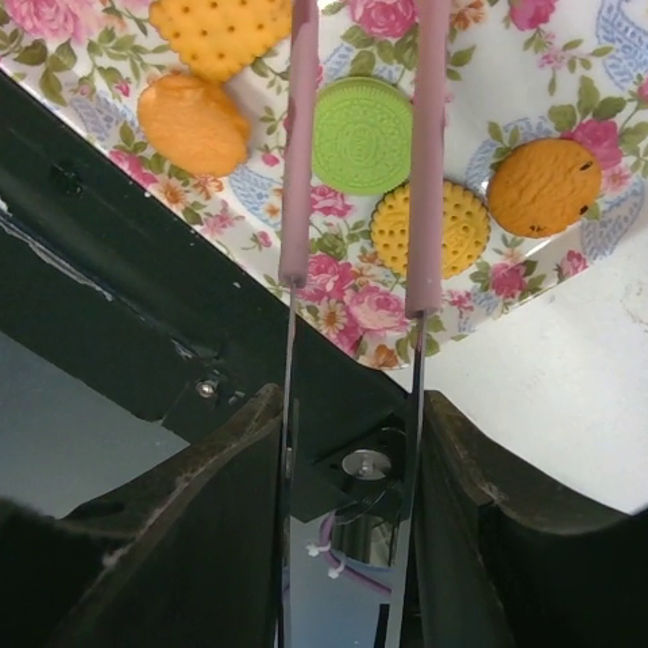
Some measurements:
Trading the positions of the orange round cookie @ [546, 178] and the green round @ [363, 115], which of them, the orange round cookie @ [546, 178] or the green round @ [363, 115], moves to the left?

the orange round cookie

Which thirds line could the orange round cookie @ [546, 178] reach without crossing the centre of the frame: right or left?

right

